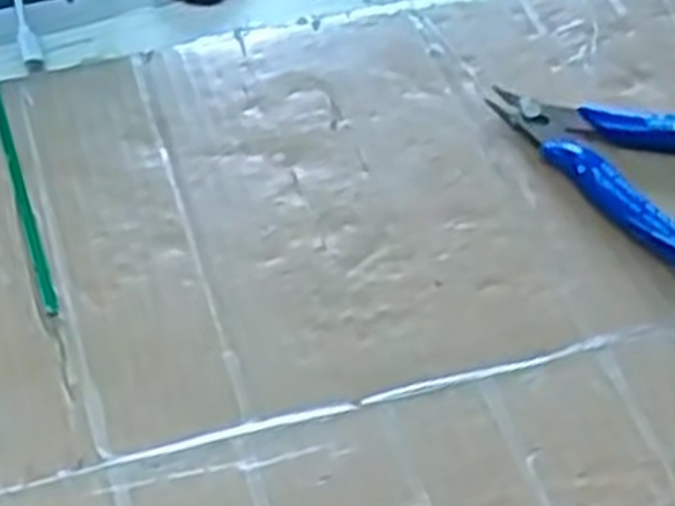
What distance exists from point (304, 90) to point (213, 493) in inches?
7.45

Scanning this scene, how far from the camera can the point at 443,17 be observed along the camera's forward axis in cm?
51.2

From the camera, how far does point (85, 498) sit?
36.5 centimetres

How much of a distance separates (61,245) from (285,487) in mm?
132

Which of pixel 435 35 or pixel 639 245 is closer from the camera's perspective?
pixel 639 245

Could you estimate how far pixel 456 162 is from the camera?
0.462 metres

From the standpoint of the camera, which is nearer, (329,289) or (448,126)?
(329,289)

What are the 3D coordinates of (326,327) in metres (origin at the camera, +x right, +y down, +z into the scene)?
(-0.004, 0.027, 0.408)

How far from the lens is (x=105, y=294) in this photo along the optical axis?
1.354ft

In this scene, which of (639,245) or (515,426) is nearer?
(515,426)

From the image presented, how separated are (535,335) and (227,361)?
0.112 m

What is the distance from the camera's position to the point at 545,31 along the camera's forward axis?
1.668ft

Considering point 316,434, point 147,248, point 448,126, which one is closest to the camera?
point 316,434

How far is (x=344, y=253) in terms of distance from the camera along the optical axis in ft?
1.406

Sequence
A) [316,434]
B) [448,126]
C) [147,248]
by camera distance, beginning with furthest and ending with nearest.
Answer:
[448,126] → [147,248] → [316,434]

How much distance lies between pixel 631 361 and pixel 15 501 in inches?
8.72

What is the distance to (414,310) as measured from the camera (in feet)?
1.363

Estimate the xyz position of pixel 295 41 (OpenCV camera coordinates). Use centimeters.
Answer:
(-1.9, -9.5, 49.9)

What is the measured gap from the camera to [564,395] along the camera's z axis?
0.399 metres

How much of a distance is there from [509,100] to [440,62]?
1.50 inches

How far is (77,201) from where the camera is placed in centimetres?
43.6

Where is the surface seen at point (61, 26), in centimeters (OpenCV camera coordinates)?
(-12.7, -10.5, 50.2)

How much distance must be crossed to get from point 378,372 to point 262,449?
2.01 inches
